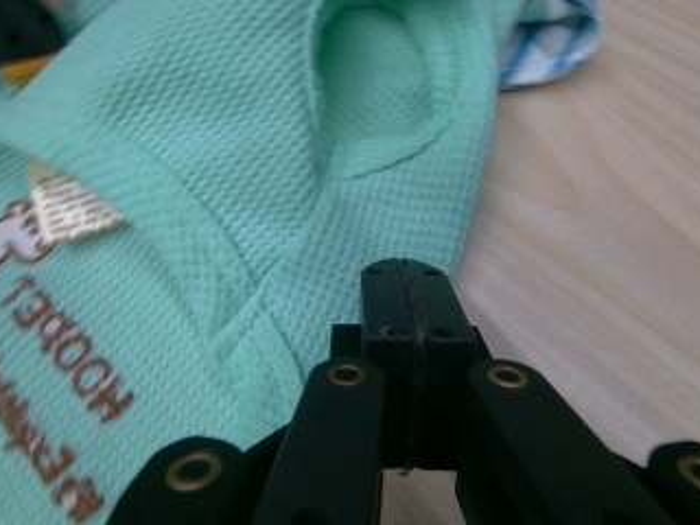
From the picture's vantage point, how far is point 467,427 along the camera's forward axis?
0.230 ft

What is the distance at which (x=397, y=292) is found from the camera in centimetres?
8.5

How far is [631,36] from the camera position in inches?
5.75

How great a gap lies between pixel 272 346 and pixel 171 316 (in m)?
0.023

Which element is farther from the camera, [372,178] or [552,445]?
[372,178]

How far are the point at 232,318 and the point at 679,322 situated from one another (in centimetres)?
10.3

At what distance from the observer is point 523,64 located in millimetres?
142

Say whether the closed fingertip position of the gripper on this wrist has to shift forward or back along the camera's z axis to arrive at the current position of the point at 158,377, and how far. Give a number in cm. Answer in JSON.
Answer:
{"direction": "back", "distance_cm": 2.0}

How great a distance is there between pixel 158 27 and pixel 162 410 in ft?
0.273

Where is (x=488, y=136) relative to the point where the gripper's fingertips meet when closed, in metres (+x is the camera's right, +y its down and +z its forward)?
(0.026, -0.038, 0.006)

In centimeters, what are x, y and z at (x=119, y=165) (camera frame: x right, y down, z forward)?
(-5.1, -2.2, 10.6)

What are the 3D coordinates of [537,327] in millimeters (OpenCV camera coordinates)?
(45, 15, 114)

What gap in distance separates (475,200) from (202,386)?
7.5 centimetres

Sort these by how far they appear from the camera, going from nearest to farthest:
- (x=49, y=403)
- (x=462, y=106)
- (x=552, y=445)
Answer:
(x=552, y=445) < (x=49, y=403) < (x=462, y=106)

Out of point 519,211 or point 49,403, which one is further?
point 519,211

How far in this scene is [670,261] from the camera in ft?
0.388

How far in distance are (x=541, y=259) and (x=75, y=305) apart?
10.9cm

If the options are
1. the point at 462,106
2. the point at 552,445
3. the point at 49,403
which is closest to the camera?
the point at 552,445

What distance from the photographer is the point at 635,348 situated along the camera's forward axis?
11.1cm

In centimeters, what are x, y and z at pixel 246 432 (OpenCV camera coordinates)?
(-1.9, 3.1, 8.7)

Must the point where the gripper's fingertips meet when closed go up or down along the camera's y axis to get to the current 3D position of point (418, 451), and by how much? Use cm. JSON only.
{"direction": "down", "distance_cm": 2.3}

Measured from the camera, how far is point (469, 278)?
0.115 m

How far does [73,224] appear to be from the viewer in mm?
107

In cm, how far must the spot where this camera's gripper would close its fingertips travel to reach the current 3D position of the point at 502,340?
3.0

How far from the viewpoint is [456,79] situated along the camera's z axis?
0.392ft

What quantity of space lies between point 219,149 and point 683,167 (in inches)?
4.78

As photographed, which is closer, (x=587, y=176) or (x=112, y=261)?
(x=112, y=261)
